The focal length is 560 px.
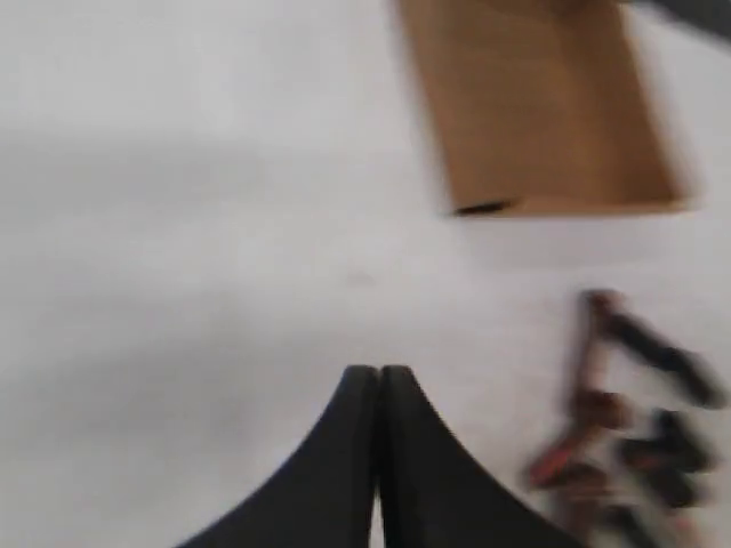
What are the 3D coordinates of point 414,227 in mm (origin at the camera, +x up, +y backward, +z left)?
(10, -270, -23)

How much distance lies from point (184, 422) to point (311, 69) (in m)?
0.155

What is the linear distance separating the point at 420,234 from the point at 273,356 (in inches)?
3.77

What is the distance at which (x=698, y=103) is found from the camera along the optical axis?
0.484 metres

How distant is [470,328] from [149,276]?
154mm

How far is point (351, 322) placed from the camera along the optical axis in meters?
0.240

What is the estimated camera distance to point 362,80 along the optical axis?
26.7 cm

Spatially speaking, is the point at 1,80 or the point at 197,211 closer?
the point at 1,80

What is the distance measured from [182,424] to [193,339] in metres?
0.029

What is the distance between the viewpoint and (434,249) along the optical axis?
27.5 cm

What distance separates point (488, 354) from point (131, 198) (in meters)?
0.180

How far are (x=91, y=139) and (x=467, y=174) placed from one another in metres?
0.180

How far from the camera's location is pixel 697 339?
1.292ft

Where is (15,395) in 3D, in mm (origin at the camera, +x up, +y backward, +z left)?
(-44, -170, 105)

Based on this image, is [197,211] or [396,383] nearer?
[396,383]

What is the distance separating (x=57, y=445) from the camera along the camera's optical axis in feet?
0.572

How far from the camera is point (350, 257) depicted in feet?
0.805

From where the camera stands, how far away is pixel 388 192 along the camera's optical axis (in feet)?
0.869

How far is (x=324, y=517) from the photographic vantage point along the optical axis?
66 millimetres

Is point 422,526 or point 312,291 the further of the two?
point 312,291

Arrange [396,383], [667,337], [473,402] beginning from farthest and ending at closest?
[667,337], [473,402], [396,383]

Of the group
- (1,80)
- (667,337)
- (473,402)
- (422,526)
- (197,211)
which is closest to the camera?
(422,526)

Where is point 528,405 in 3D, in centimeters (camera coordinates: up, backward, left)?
(-8.0, -28.9, -8.2)
